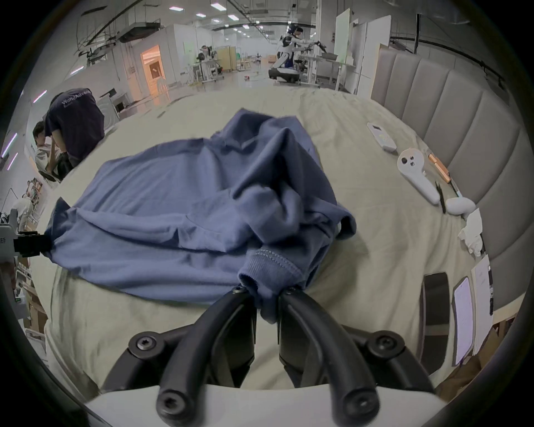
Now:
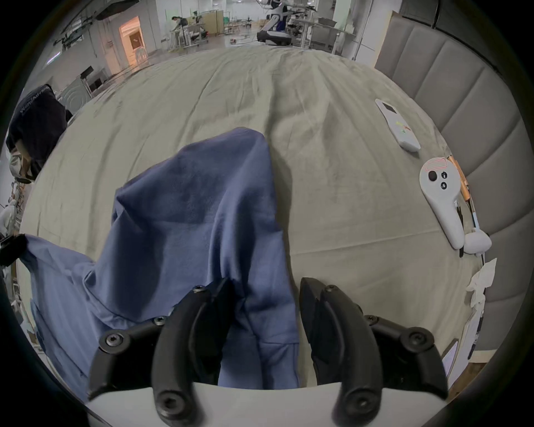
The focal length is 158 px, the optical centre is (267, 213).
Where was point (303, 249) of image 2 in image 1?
[332, 186]
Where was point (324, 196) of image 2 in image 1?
[338, 168]
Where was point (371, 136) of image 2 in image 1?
[362, 145]
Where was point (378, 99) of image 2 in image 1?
[369, 123]
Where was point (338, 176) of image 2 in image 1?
[344, 161]
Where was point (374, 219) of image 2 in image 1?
[365, 179]
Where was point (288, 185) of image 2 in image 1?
[320, 163]
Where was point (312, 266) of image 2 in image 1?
[337, 192]
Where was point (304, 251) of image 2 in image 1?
[332, 186]
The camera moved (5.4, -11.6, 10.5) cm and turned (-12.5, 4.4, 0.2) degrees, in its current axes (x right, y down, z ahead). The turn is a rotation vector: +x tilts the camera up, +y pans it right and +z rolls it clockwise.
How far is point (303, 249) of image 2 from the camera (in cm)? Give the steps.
Match in image 1: (332, 186)
Lens distortion: small
With the camera's turn undone = (332, 186) rotated by (12.5, -4.4, -0.2) degrees = (322, 150)
Shift in y = 150 - 249 = -99 px
Pixels from centre = 150 - 213 = -63 px
Depth = (focal length * move down - pixels from centre * move ahead) / shift = (158 * (-11.6) - (-63) * 10.5) / (-99) = (-1832.8 - (-661.5)) / (-99) = -1171.3 / (-99) = 11.8 cm
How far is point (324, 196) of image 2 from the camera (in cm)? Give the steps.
Match in image 1: (338, 168)
Lens distortion: too large to triangulate
Estimated depth: about 12.7 cm
